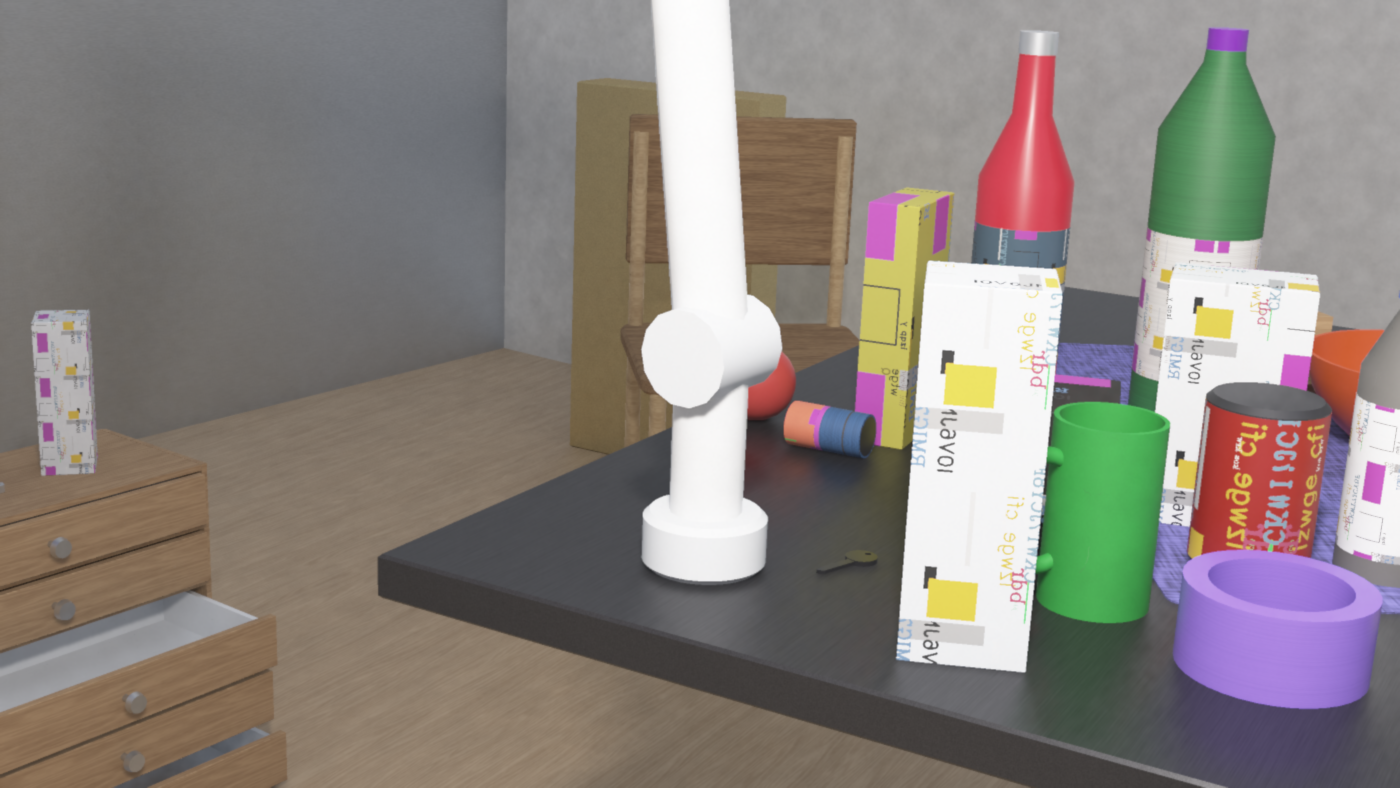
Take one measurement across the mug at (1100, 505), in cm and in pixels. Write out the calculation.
Actual size ≈ 12.9 cm
Opposite edges: (1087, 620), (1112, 403)
Size in pixels = √((1112 - 1087)² + (620 - 403)²) = 218 px
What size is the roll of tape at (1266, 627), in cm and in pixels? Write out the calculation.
Actual size ≈ 10.0 cm
Opposite edges: (1177, 614), (1375, 644)
Size in pixels = √((1375 - 1177)² + (644 - 614)²) = 200 px
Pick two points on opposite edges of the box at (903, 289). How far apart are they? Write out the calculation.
Actual size ≈ 19.4 cm
Opposite edges: (891, 447), (912, 188)
Size in pixels = √((912 - 891)² + (447 - 188)²) = 260 px
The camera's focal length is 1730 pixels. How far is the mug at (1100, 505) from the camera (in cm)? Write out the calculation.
Depth = focal length × actual size / size in pixels = 1730 × 12.9 / 218 = 102.4 cm
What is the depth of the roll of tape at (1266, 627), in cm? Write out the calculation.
Depth = focal length × actual size / size in pixels = 1730 × 10.0 / 200 = 86.5 cm
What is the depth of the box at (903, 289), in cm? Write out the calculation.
Depth = focal length × actual size / size in pixels = 1730 × 19.4 / 260 = 129.1 cm
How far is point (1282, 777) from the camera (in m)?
0.817
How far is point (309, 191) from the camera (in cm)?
421.6
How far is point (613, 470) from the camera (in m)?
1.222
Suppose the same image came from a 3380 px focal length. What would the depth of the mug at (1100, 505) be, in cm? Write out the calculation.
Depth = focal length × actual size / size in pixels = 3380 × 12.9 / 218 = 200.0 cm
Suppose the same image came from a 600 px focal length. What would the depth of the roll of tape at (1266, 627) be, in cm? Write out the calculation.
Depth = focal length × actual size / size in pixels = 600 × 10.0 / 200 = 30.0 cm
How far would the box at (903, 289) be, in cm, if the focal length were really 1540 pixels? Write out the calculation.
Depth = focal length × actual size / size in pixels = 1540 × 19.4 / 260 = 114.9 cm
